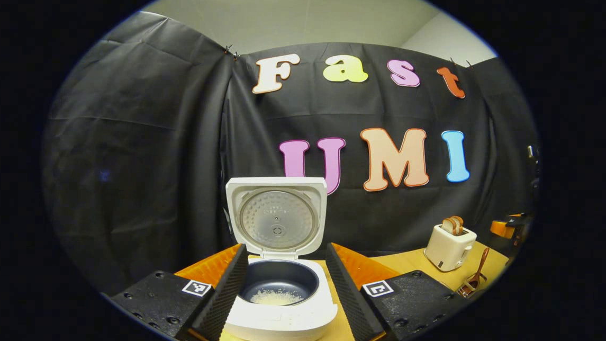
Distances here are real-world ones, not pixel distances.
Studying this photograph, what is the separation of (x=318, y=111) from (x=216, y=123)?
506 millimetres

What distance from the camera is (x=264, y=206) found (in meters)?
0.38

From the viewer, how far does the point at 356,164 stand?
696mm

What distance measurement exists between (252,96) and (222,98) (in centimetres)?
17.1

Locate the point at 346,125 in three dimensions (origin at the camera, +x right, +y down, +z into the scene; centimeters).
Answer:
(19.8, -22.7, 71.2)

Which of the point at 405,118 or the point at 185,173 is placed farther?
the point at 405,118

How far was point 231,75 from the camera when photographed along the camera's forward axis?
0.83m

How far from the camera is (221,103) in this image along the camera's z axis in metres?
0.76

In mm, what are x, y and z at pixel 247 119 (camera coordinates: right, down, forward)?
(-281, -303, 808)

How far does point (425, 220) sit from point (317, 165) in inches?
23.79

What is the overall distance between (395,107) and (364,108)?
0.16 m

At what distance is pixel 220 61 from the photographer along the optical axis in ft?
2.42

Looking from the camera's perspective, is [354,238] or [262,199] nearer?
[262,199]

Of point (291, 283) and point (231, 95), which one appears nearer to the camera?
point (291, 283)

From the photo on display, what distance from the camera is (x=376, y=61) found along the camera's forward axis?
67.2cm

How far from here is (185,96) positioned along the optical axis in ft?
1.72

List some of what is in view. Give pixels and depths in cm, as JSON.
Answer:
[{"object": "little rice", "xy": [275, 296], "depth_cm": 31.9}]

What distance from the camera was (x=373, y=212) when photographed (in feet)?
2.22
